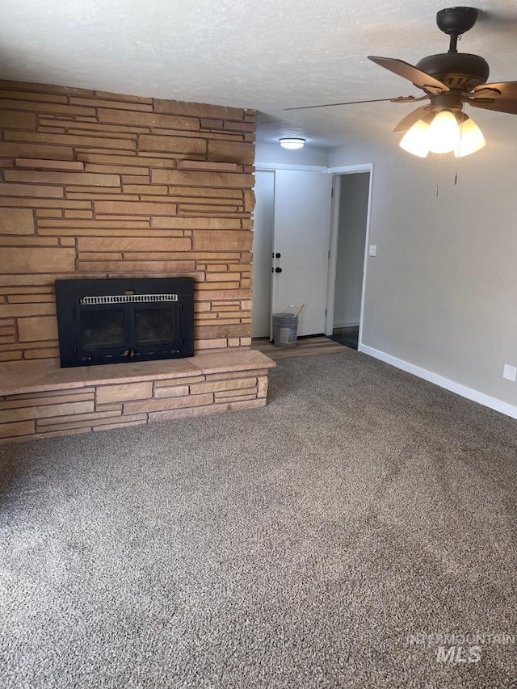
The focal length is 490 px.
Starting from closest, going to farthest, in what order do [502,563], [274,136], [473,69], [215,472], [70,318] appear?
[473,69]
[502,563]
[215,472]
[70,318]
[274,136]

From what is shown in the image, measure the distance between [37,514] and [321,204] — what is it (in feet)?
15.3

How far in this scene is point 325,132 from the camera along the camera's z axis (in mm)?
4770

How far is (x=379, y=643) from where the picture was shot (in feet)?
5.83

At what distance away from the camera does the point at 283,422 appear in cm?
367

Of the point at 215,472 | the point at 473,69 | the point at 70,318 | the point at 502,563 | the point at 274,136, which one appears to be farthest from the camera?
the point at 274,136

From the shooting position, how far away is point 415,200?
467 cm

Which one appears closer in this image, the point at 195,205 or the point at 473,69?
the point at 473,69

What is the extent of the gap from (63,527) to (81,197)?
7.49 ft

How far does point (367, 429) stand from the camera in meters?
3.60

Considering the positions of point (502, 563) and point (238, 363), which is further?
point (238, 363)

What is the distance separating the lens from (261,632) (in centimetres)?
181

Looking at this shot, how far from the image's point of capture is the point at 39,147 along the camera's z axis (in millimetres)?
3377

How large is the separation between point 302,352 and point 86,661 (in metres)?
4.17

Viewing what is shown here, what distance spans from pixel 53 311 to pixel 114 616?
2.36 meters

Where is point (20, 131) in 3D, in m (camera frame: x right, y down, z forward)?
(-1.59, -1.43, 3.31)

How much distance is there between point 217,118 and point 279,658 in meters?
3.55

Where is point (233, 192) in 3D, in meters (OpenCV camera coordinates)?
(-0.20, -1.22, 3.96)

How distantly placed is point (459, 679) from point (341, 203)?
5412 mm

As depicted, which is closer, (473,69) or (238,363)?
(473,69)

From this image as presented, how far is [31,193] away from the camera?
3.41 meters

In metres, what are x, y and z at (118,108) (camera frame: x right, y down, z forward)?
(-1.00, -1.68, 3.51)

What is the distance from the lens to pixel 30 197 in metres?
3.41
